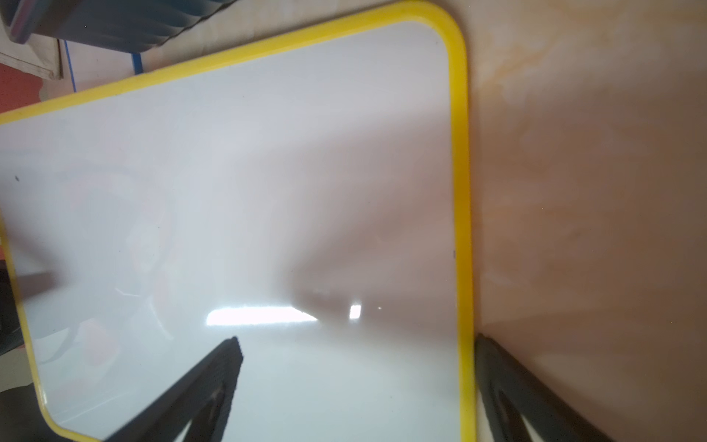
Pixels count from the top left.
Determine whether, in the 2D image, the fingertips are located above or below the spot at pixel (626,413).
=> above
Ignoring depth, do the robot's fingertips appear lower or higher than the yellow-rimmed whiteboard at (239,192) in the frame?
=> lower
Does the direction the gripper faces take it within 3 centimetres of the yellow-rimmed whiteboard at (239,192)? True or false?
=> false
